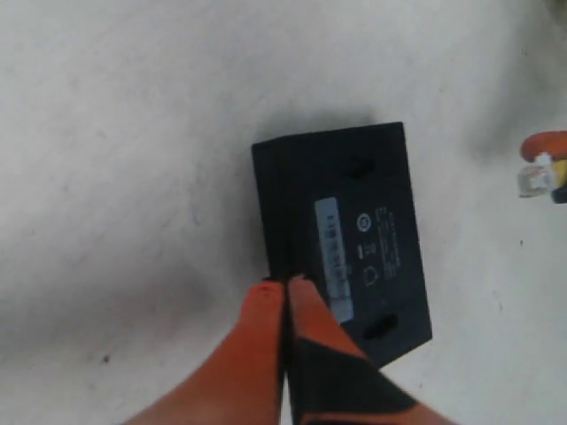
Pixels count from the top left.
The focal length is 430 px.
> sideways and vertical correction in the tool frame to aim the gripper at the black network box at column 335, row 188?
right by 0.6 in and up by 1.0 in
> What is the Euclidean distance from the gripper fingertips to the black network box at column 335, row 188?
1.6 in
